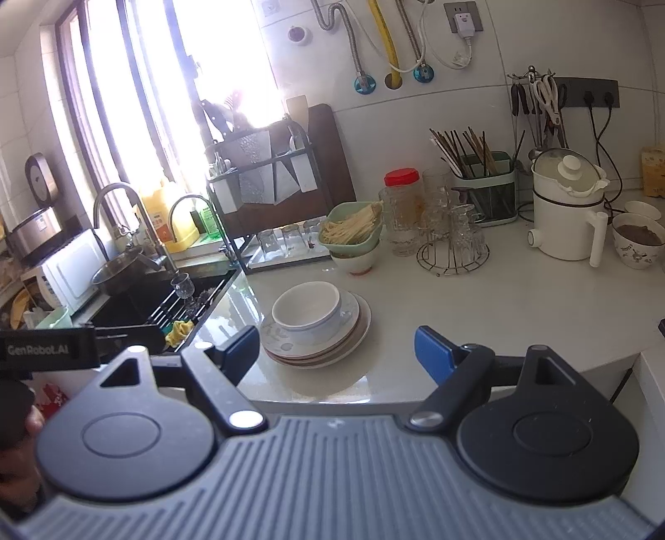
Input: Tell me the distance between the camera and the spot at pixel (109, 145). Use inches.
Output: Around 39.6 in.
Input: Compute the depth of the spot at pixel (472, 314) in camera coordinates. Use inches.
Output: Around 19.4 in.
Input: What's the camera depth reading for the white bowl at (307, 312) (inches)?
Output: Around 21.3 in.
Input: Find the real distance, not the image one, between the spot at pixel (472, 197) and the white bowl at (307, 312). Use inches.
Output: Around 19.2 in.
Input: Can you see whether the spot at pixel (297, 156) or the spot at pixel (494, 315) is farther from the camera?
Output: The spot at pixel (297, 156).
